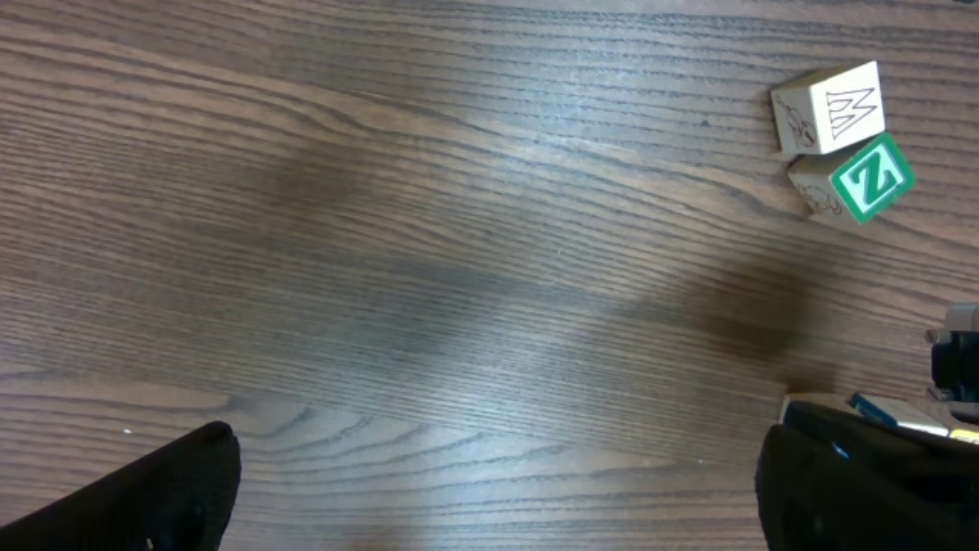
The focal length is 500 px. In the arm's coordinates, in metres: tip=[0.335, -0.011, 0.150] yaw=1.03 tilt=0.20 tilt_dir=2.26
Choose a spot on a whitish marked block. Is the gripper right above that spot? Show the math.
Whitish marked block: at (831, 110)
Where the gripper would land: (467, 260)
Error right in the image ≈ 0.152 m
Error up in the image ≈ 0.071 m
Image right, in the arm's axes = (cos(yaw), sin(yaw)) = (cos(1.03), sin(1.03)) = (0.515, 0.857)
Image up, in the arm's axes = (-sin(yaw), cos(yaw)) = (-0.857, 0.515)
Move = error right × image right + error up × image up = 0.152 × (0.515, 0.857) + 0.071 × (-0.857, 0.515) = (0.017, 0.167) m
New position = tip + move = (0.335, -0.011) + (0.017, 0.167) = (0.352, 0.156) m
Distance to move = √(0.017² + 0.167²) = 0.168 m
Lined up (within 0.02 m)? 0.168 ≥ 0.02, so no
